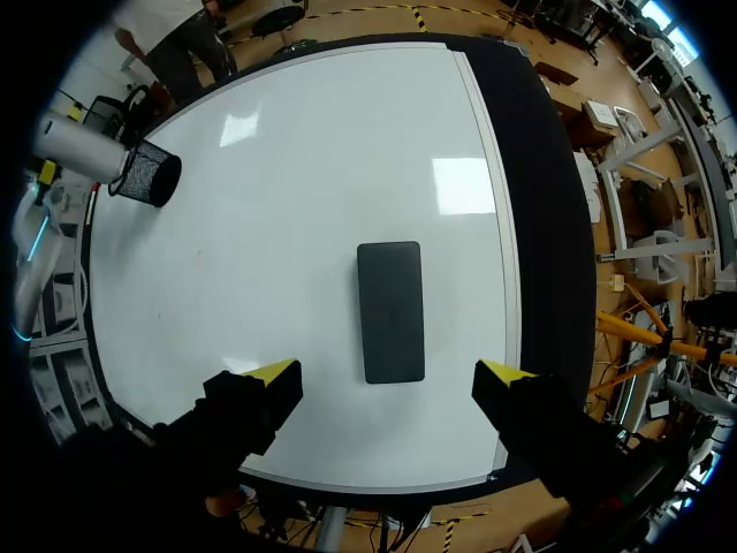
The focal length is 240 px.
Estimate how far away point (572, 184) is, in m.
0.208
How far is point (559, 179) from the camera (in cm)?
20.8
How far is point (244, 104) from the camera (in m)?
0.226
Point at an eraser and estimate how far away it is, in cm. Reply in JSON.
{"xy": [389, 309], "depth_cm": 17.7}
